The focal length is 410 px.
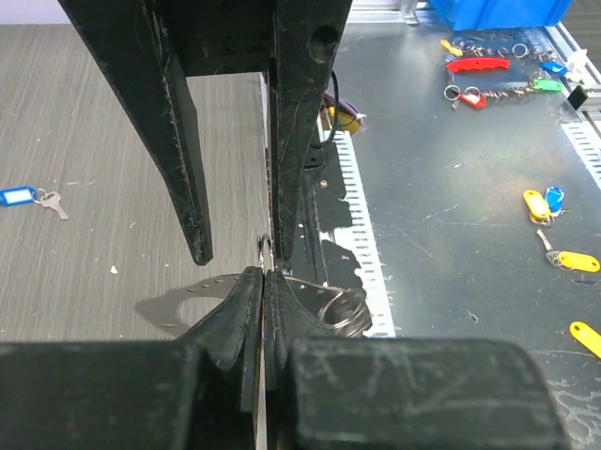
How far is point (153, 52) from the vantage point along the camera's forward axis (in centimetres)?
10.2

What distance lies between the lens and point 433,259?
0.51 m

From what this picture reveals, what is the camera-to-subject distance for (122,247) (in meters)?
0.48

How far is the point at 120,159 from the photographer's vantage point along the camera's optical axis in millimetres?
554

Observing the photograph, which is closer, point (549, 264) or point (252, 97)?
point (549, 264)

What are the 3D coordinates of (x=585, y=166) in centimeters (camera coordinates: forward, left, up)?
(61.9, -41.1, 8.5)

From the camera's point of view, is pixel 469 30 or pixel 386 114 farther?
pixel 469 30

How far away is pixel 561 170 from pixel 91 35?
0.67 metres

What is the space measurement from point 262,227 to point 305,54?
0.41 m

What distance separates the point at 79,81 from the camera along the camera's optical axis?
2.086 feet

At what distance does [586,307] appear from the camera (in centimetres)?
49.4

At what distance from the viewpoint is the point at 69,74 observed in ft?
2.10

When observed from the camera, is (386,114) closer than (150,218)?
No

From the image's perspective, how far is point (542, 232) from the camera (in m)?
0.55

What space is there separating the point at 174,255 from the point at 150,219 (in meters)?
0.06

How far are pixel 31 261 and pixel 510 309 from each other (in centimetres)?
56.7

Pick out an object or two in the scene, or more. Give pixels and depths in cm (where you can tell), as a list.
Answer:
- blue-tagged key (20, 196): 49.9 cm
- keyring (265, 248)

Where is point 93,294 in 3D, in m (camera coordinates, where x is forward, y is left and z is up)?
(0.446, 0.238, -0.080)
